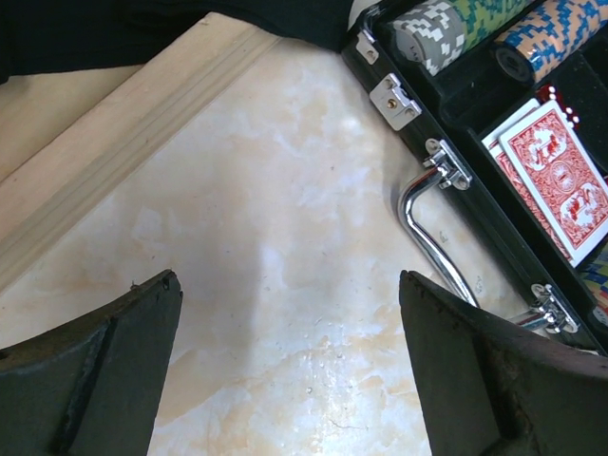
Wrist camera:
### Quick one: the point at (x=276, y=202) or the point at (x=49, y=320), which is farther out from the camera?
The point at (x=276, y=202).

### Quick one: the point at (x=591, y=61) or the point at (x=105, y=74), which is farther out from the camera?
The point at (x=591, y=61).

### Quick one: the point at (x=378, y=65) or the point at (x=107, y=389), which is farther out from the camera?
The point at (x=378, y=65).

### Tell me how far into the scene the point at (x=448, y=376) sits, measured from the camera. [centimeters]
~10.5 cm.

